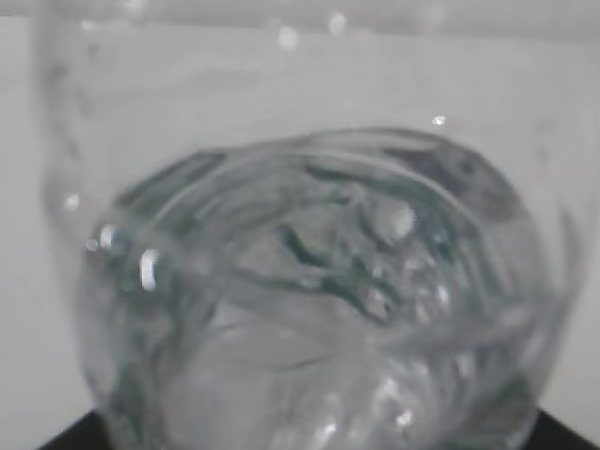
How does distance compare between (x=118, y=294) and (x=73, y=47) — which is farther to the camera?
(x=73, y=47)

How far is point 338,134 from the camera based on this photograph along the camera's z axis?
0.902ft

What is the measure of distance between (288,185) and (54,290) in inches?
3.92

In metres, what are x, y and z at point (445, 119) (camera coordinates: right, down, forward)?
(0.069, -0.050, 0.272)

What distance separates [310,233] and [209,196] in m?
0.06

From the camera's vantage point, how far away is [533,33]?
33.9 cm

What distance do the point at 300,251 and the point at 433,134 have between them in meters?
0.10

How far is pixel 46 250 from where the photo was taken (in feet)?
0.77

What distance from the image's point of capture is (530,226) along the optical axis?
0.653ft

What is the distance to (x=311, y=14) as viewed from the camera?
16.19 inches

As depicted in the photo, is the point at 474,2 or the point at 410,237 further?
the point at 474,2

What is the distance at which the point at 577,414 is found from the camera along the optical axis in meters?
0.14

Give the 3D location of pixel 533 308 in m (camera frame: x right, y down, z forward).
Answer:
(0.070, 0.025, 0.170)

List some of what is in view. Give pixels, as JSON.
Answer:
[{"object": "bottle", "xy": [322, 304]}]

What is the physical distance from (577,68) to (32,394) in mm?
283

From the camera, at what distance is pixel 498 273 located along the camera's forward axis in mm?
184

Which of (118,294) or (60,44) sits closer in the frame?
(118,294)

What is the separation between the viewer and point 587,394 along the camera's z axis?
0.15 metres
